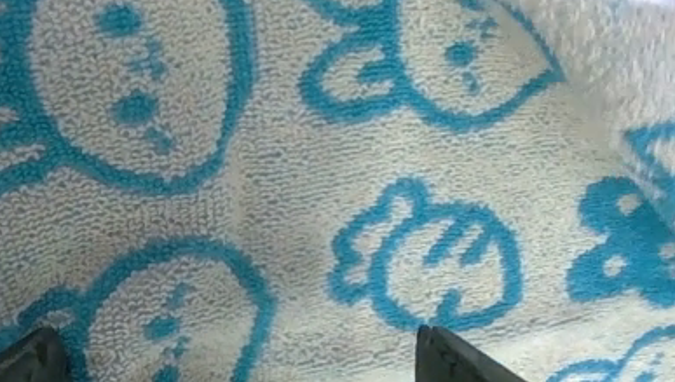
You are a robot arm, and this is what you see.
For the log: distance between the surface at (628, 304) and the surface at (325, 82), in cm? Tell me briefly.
Straight-line distance, the surface at (628, 304) to the surface at (325, 82): 11.9 centimeters.
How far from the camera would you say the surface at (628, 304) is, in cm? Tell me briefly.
The surface at (628, 304) appears at a camera distance of 22.0 centimeters.
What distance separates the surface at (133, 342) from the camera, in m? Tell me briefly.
The distance from the camera to the surface at (133, 342) is 0.150 meters.
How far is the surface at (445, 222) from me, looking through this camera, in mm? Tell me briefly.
The camera sees the surface at (445, 222) at a depth of 181 millimeters.
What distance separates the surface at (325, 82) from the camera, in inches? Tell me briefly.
Relative to the camera, the surface at (325, 82) sits at a depth of 6.1 inches.
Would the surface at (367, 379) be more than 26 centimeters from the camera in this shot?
no
